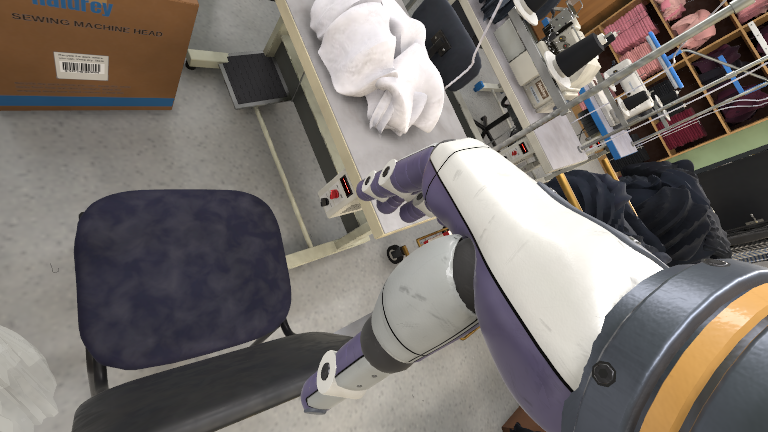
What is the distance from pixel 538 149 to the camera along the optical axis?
172.2cm

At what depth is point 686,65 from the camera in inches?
163.87

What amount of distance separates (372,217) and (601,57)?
5329 mm

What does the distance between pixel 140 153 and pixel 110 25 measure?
0.474 meters

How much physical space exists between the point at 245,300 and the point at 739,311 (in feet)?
3.109

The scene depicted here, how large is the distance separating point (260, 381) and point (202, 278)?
41.6 centimetres

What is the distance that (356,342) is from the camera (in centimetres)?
13.1

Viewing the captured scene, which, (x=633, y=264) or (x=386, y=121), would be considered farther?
(x=386, y=121)

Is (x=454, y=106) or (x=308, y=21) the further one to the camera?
(x=454, y=106)

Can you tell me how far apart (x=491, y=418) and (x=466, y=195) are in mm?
2202

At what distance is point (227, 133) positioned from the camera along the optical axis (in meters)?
1.582

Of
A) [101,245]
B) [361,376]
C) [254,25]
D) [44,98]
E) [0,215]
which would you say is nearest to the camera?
[361,376]

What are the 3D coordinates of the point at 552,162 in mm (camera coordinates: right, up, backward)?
(828, 263, -1719)

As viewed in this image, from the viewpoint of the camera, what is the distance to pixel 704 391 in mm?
50

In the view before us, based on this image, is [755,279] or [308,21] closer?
[755,279]

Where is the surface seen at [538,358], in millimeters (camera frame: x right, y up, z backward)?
(31, -29, -70)

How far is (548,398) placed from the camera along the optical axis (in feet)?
0.231

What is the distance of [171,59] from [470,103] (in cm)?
243.3

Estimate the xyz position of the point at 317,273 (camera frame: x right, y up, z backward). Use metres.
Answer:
(-0.305, -0.263, -1.602)

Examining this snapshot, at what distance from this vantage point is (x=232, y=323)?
85.2cm

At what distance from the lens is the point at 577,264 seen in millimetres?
73

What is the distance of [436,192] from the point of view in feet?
0.404

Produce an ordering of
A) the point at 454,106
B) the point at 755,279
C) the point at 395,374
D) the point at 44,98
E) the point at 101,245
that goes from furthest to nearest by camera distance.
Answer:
1. the point at 454,106
2. the point at 395,374
3. the point at 44,98
4. the point at 101,245
5. the point at 755,279
